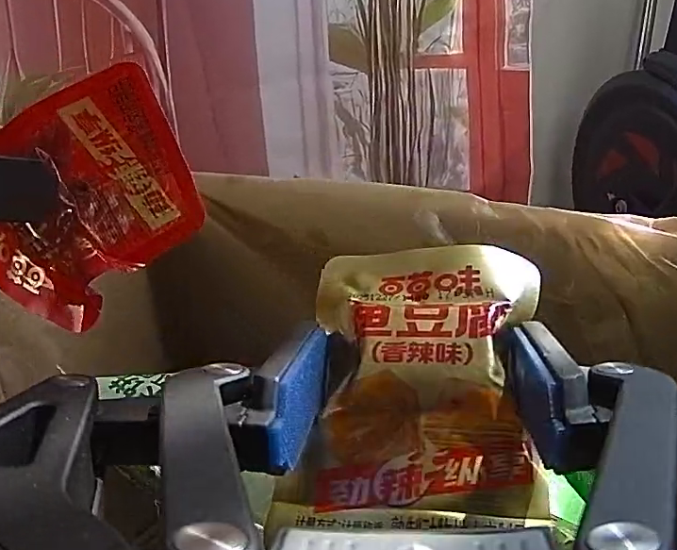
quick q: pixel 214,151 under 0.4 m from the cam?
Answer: No
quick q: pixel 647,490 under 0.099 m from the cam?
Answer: Yes
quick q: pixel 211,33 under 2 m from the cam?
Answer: Yes
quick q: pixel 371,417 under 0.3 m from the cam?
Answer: Yes
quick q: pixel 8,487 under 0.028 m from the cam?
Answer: No
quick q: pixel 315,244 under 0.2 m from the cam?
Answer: No
